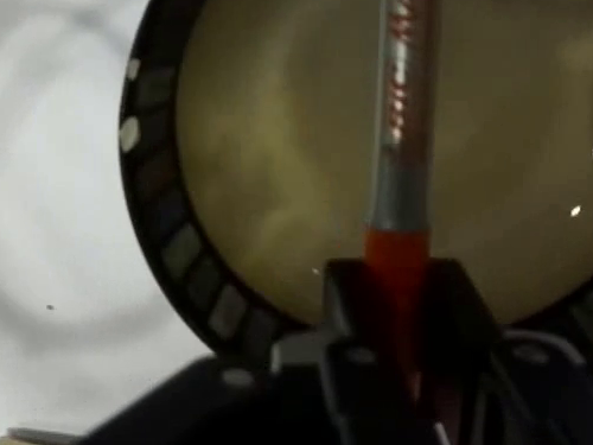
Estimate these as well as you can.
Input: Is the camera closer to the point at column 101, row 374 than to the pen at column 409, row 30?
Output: No
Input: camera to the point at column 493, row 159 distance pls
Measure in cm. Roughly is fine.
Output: 33 centimeters, roughly.
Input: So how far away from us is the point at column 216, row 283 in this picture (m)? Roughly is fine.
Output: The depth is 0.29 meters.
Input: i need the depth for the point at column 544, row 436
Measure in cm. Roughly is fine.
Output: Somewhere near 11 centimeters.
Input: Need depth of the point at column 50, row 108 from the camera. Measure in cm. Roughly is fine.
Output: It's 31 centimeters away.
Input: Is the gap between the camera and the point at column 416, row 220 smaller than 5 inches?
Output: No
